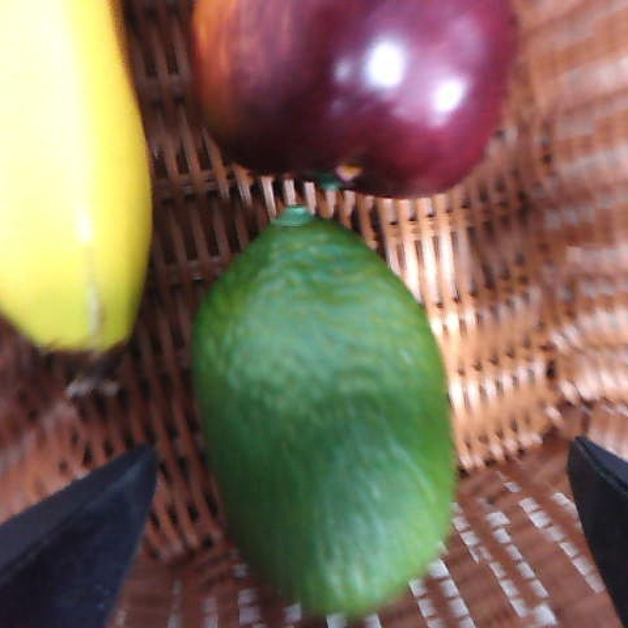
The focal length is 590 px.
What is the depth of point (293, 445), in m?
0.108
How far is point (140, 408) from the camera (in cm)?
16.1
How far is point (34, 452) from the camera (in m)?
0.146
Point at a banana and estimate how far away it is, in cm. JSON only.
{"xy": [45, 183], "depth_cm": 11.1}
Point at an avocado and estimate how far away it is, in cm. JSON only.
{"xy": [318, 369], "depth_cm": 10.8}
